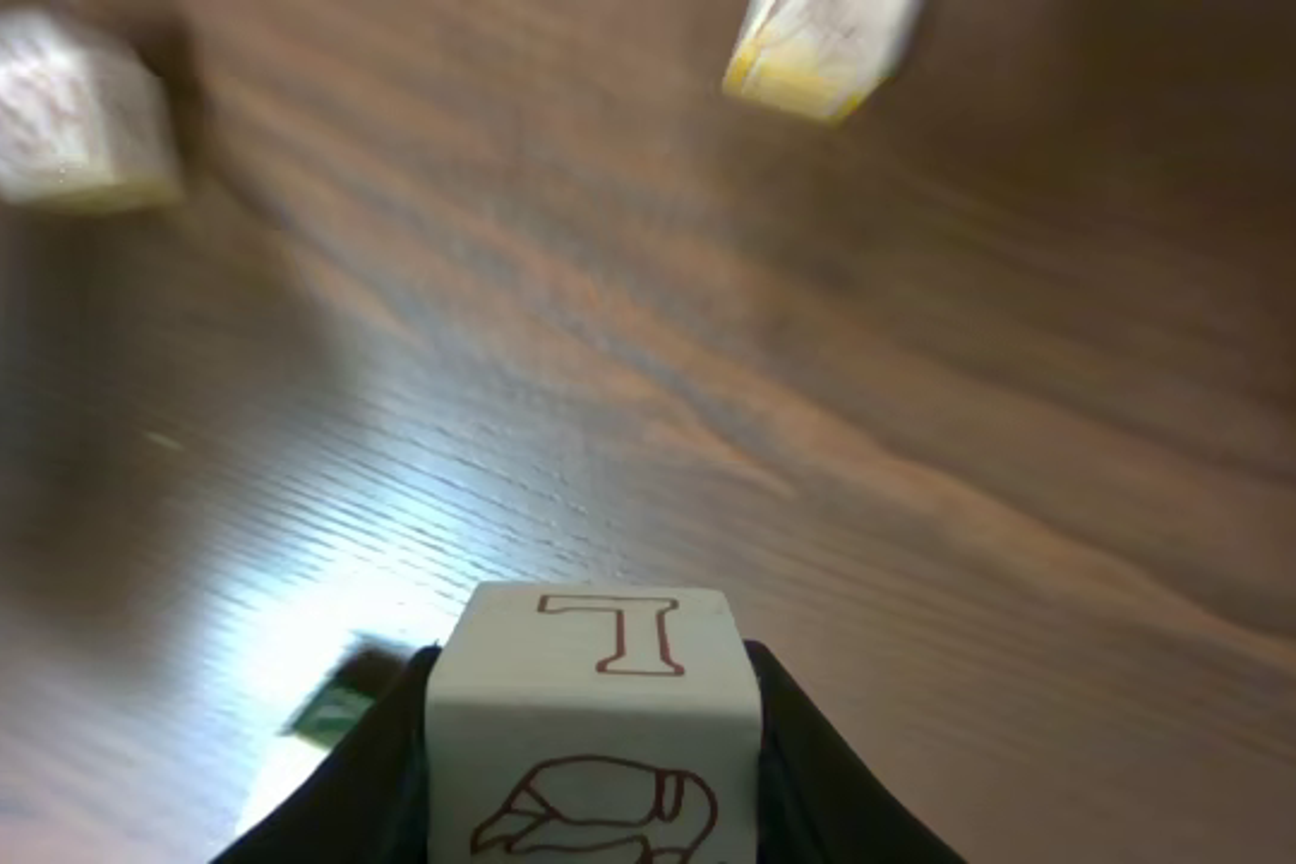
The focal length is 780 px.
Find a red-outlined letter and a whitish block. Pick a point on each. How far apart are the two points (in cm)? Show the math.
Red-outlined letter: pixel (644, 656), depth ≈ 7.5 cm
Whitish block: pixel (596, 723), depth ≈ 6.8 cm
Gap across the image ≈ 0.6 cm
Depth gap = 7.5 - 6.8 = 0.7 cm
Distance = sqrt(gap across the image^2 + depth gap^2) = sqrt(0.6^2 + 0.7^2) = 0.9 cm
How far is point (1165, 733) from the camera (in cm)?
20.0
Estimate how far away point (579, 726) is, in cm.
6.8
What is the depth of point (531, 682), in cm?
7.0
